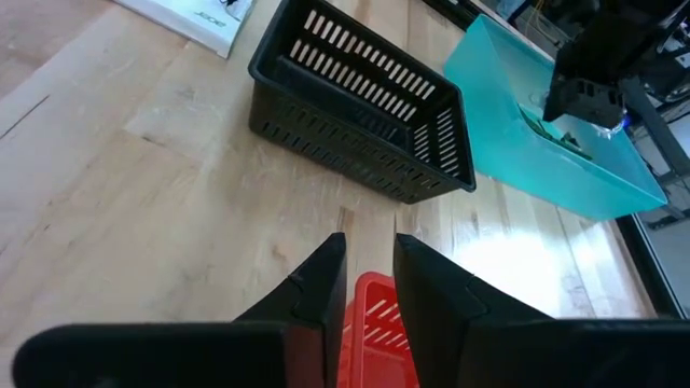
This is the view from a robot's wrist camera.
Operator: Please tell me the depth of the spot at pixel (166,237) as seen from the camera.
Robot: That's 168 mm.
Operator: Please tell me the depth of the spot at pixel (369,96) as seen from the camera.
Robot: That's 295 mm.
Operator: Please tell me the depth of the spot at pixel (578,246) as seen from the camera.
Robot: That's 377 mm.
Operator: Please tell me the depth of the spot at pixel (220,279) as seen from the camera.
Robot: That's 171 mm.
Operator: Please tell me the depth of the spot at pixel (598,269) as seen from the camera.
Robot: That's 375 mm.
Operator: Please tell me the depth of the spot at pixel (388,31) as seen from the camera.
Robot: That's 403 mm.
